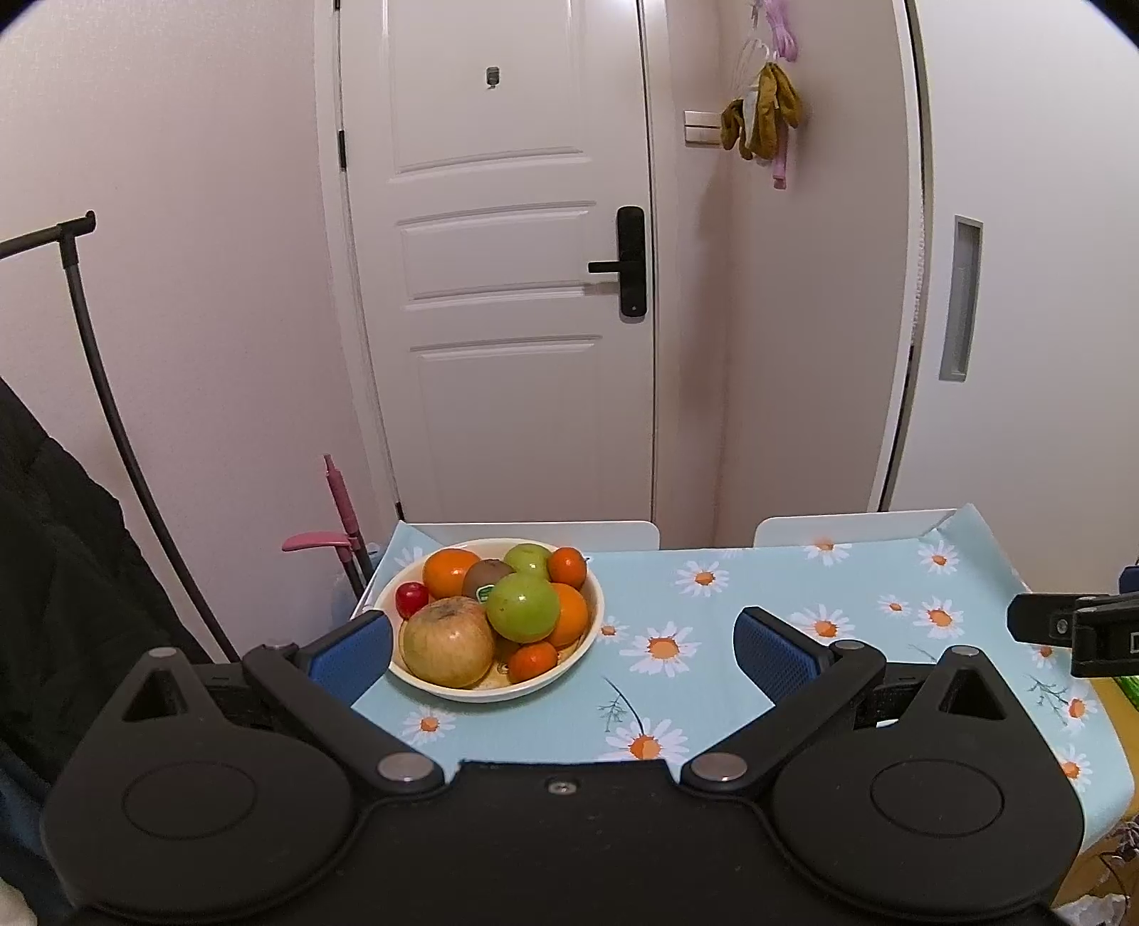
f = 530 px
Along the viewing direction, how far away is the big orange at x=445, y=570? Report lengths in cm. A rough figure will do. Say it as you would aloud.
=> forty-six centimetres
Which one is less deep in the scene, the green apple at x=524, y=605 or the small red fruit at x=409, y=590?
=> the green apple
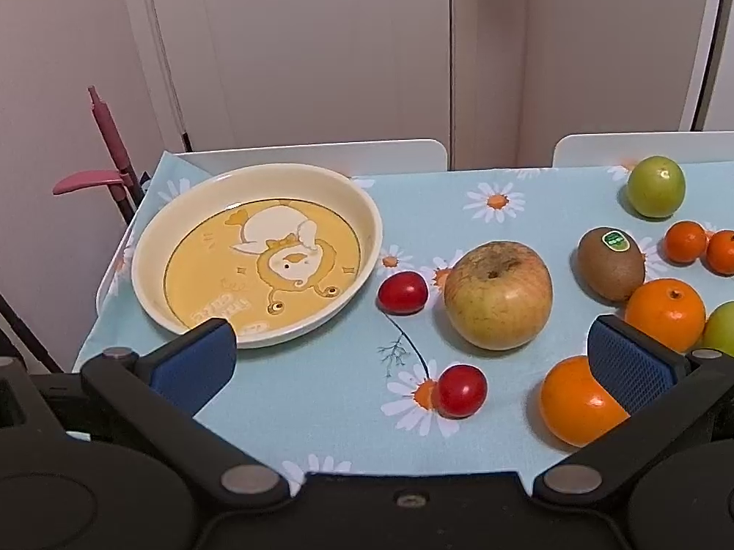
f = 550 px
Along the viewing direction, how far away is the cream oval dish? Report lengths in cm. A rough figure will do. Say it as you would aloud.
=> forty-four centimetres
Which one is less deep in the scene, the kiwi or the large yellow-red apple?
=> the large yellow-red apple
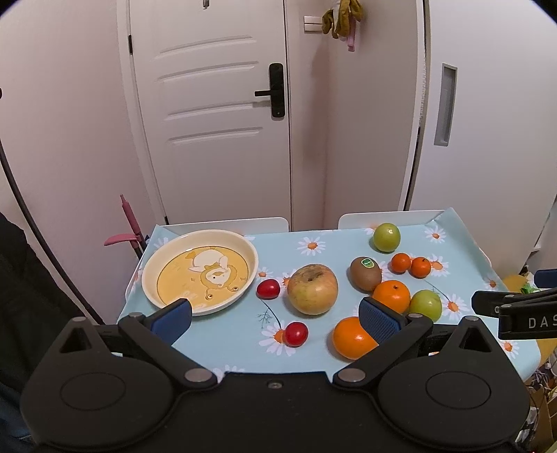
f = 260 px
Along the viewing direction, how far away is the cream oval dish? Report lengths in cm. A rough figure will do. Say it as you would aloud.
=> forty-five centimetres
